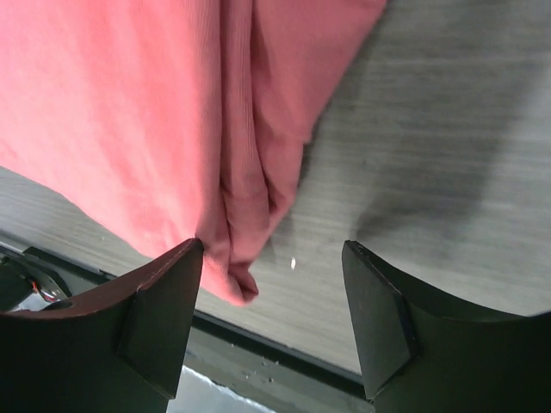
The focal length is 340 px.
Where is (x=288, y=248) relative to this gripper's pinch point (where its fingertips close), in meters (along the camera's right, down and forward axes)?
(0.009, 0.005, 0.032)

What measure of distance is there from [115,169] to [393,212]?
13.0cm

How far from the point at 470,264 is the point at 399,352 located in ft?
0.237

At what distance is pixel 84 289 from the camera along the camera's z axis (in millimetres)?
419

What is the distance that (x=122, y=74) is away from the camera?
12.7 cm

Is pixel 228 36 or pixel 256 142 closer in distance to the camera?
pixel 228 36

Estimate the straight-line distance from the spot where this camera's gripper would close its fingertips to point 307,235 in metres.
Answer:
0.027

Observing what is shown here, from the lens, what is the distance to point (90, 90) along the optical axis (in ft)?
0.464

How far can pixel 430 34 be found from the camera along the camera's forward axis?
0.309ft

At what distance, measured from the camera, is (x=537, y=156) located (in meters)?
0.100

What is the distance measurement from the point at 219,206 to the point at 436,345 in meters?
0.096

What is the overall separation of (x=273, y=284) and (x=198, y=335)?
0.514 feet

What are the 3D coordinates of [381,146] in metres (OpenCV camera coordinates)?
(0.038, -0.022, 0.122)

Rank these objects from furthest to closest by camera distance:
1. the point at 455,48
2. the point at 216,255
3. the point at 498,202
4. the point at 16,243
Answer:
the point at 16,243 → the point at 216,255 → the point at 498,202 → the point at 455,48

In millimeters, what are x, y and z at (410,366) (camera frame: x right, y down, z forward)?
(30, 36, 76)

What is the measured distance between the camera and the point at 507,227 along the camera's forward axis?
118 mm

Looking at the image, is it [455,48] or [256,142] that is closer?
[455,48]

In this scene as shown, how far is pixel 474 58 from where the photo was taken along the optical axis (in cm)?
9.3

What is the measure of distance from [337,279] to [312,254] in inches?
0.76

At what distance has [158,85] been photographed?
120 mm

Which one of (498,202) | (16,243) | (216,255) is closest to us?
(498,202)

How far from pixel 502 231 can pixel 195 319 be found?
270 millimetres

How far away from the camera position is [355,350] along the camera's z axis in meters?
0.213

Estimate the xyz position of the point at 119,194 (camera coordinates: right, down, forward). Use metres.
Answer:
(-0.082, -0.006, 0.174)

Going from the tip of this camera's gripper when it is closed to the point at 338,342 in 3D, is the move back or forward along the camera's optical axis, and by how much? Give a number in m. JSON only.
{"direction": "forward", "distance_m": 0.067}

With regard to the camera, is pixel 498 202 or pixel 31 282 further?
pixel 31 282

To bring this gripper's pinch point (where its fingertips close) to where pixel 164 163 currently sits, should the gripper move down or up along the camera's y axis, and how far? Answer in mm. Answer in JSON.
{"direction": "up", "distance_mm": 36}
